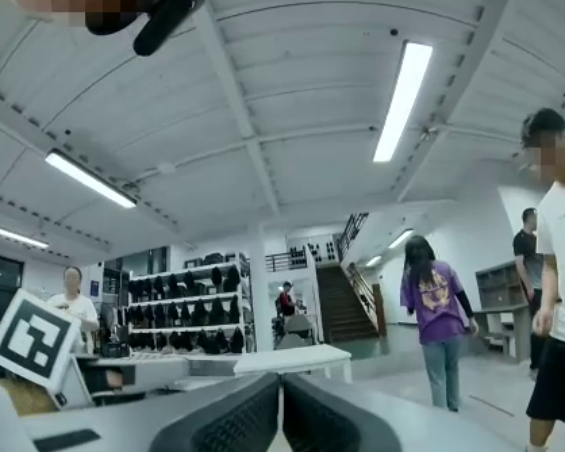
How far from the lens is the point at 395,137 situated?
69.80 inches

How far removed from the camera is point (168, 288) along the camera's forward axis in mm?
2873

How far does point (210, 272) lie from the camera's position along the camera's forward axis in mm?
2799

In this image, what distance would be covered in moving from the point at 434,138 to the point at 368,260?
3.362m

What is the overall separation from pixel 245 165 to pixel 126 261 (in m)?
6.107

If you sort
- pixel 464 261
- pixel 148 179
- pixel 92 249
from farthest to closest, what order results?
1. pixel 92 249
2. pixel 464 261
3. pixel 148 179

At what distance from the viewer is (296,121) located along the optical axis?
84.14 inches

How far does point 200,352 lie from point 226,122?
9.652ft

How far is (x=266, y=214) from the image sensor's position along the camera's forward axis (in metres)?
3.582

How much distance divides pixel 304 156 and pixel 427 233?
3523 millimetres

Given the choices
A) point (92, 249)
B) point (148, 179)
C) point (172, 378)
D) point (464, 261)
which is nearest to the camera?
point (172, 378)

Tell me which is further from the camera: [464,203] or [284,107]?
[464,203]

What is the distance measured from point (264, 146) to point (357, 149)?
1172 mm

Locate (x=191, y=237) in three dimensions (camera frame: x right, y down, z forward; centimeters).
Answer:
(-178.9, 17.9, 383.4)

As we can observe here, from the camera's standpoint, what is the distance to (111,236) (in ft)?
11.957

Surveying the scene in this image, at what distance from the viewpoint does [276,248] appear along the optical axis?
19.231 feet

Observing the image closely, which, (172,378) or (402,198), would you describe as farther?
(402,198)

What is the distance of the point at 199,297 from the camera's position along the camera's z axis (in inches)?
102.89

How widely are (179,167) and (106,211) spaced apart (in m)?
1.769

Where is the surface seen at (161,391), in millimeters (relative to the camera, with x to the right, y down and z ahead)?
(-1841, 2356, 2110)

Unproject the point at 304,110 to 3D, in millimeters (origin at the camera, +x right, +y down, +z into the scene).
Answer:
(222, -1181, 2022)

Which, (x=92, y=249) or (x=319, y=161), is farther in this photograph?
(x=92, y=249)

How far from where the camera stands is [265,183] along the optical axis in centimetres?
276.2
